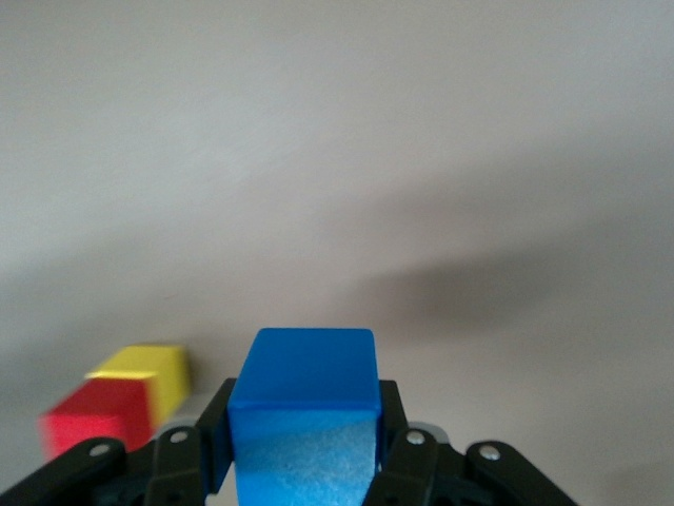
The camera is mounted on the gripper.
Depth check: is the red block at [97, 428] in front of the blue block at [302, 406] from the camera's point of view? no
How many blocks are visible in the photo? There are three blocks visible.
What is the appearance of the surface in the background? A plain, pale grey surface
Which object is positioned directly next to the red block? The yellow block is directly next to the red block.
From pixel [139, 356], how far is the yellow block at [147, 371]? Looks like 2.9 cm.
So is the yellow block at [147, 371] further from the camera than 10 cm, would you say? yes
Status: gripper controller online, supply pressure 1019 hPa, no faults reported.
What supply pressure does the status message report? The reported supply pressure is 1019 hPa.
